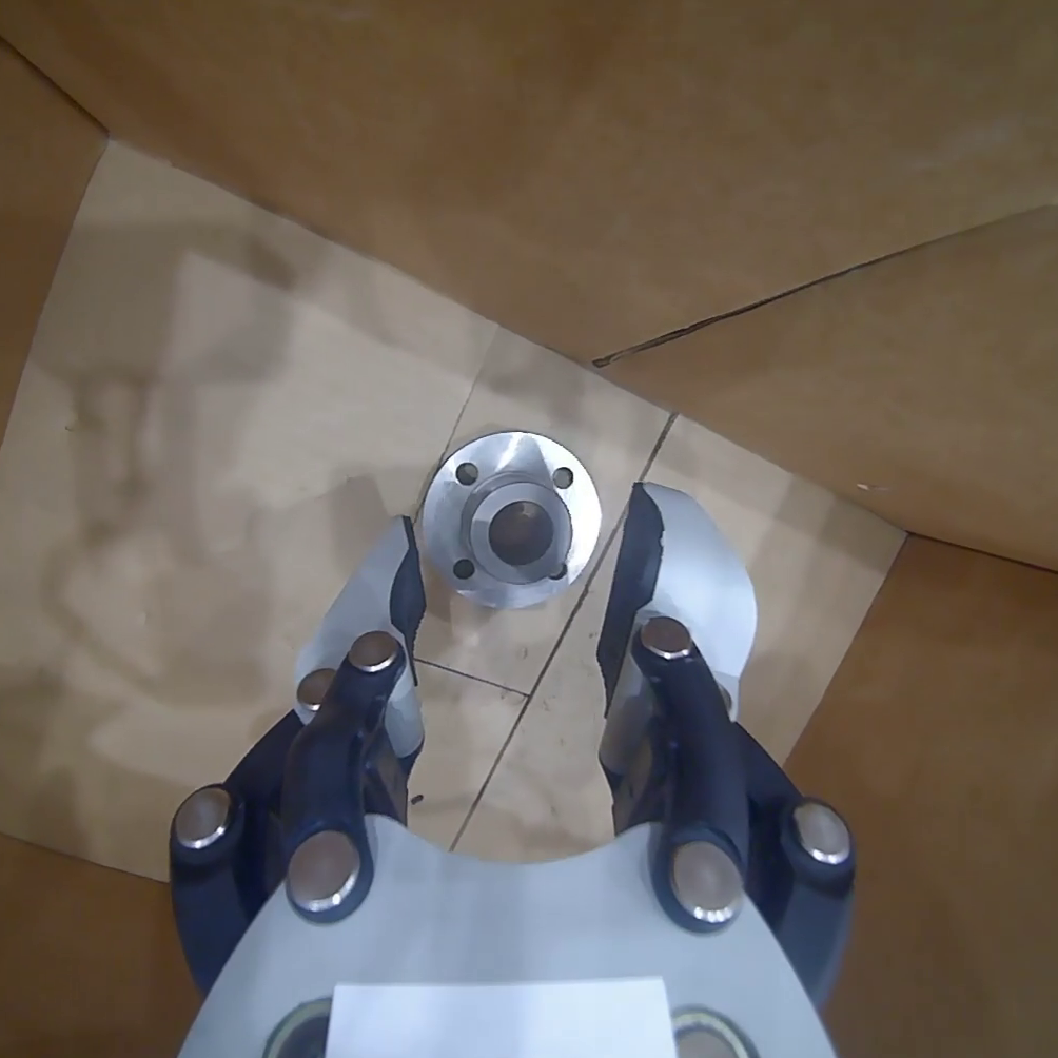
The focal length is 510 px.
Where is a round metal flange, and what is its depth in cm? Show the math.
Location: (515, 533)
Endpoints: (511, 432), (511, 607)
Span in the image = 607 - 432 = 175 px
Real span ≈ 5.5 cm
Depth = focal length × real span / span in the image = 510 × 5.5 / 175 = 16.0 cm
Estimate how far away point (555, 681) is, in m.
0.176
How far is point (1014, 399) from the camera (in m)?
0.065
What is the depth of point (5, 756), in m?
0.150
